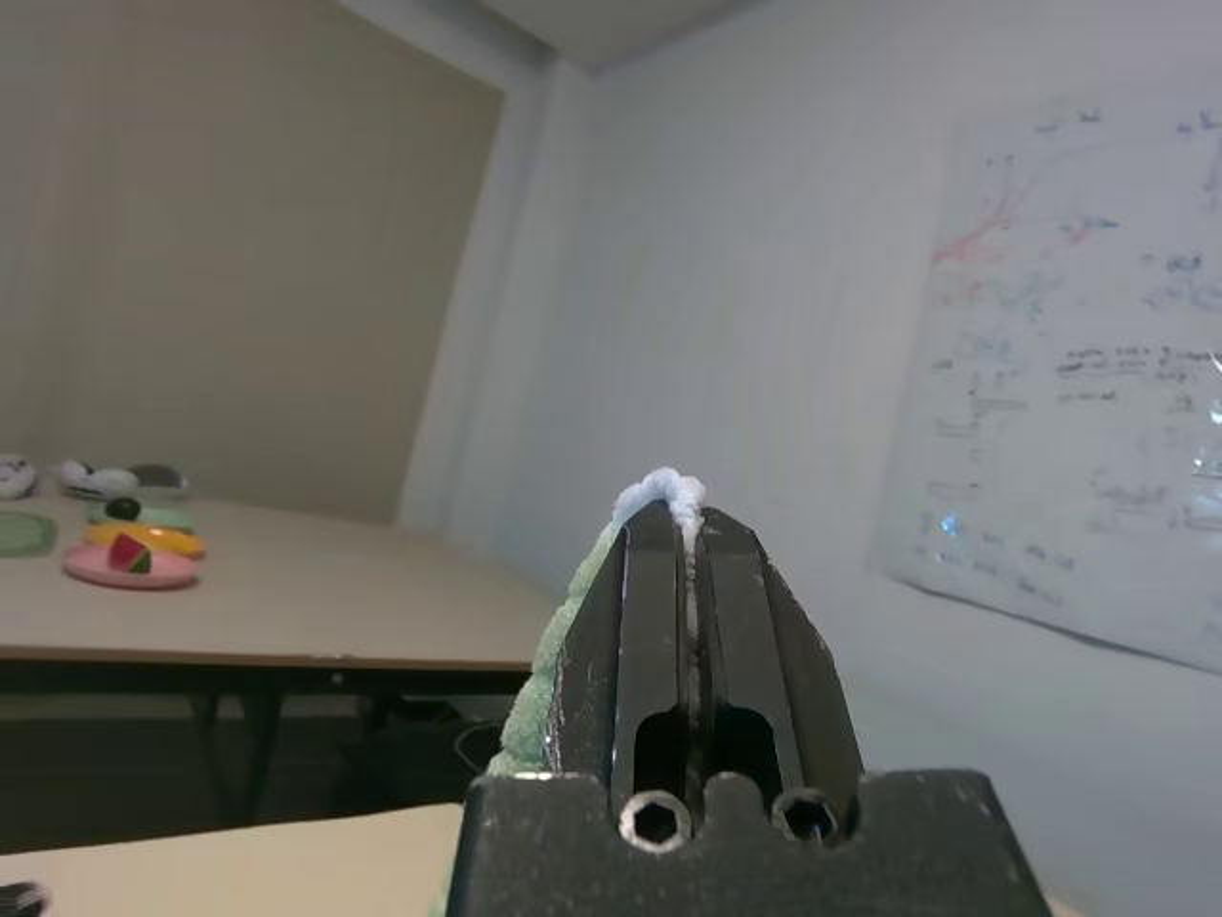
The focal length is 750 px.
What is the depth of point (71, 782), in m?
1.644
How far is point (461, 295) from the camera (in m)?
2.371
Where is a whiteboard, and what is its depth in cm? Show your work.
Position in the image: (1054, 488)
Edges: (1050, 102), (1050, 625)
Size in the image = 625 − 102 = 523 px
Physical size ≈ 91.4 cm
Distance from the camera = focal length × physical size ÷ size in the image = 750 × 91.4 ÷ 523 = 131.1 cm
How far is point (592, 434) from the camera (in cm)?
214.6
